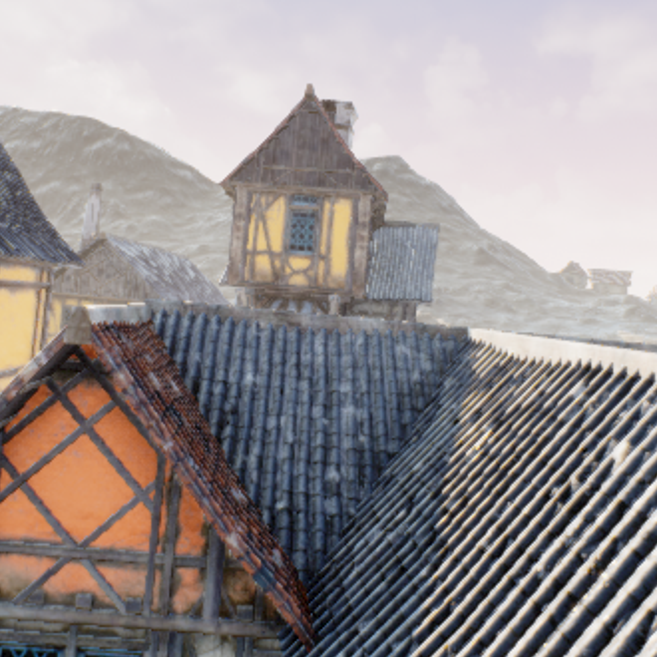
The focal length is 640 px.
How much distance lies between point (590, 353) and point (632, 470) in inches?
69.3

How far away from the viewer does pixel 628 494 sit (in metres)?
4.24

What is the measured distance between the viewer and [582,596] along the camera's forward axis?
3.99m

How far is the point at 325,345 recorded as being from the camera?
8.85 m

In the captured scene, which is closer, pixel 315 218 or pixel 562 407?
pixel 562 407

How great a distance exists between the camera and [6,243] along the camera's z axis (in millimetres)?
10803

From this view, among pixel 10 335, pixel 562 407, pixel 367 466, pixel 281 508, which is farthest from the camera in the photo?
pixel 10 335

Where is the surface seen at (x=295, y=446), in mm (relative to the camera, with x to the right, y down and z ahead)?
(-425, 1398, 7910)

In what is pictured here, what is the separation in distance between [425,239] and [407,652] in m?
20.4

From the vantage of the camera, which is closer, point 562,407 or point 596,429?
point 596,429

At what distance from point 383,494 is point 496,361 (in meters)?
2.05

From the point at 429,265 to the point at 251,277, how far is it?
7.51 meters

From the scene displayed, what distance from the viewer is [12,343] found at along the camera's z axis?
41.3 feet

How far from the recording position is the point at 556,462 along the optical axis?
17.0 feet

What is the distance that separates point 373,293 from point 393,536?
655 inches

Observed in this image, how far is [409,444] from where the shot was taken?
7916 millimetres

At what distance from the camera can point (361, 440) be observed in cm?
810

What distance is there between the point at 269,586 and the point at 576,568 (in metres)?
2.78

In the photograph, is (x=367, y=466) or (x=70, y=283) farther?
(x=70, y=283)

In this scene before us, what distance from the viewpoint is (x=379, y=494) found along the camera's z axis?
24.2 feet

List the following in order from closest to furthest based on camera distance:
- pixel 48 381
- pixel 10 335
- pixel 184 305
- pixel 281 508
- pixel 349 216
pixel 48 381
pixel 281 508
pixel 184 305
pixel 10 335
pixel 349 216

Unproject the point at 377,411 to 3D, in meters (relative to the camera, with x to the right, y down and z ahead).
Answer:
(0.59, 1.01, 8.35)

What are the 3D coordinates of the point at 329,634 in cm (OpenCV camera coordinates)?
(-2, 260, 583)
